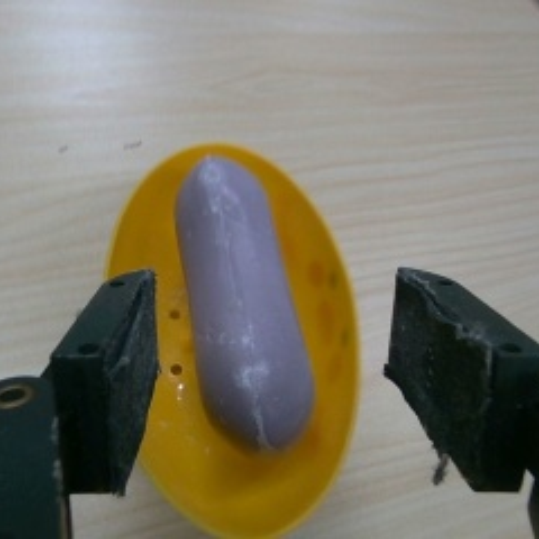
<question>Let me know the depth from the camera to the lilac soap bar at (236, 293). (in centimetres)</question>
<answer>Roughly 14 cm from the viewpoint.</answer>
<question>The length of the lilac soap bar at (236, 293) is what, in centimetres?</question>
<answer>Somewhere around 9 cm.</answer>
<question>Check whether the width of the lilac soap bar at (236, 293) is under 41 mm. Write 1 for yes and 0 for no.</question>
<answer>1</answer>
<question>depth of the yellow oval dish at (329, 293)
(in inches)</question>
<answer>It's about 6 in away.</answer>
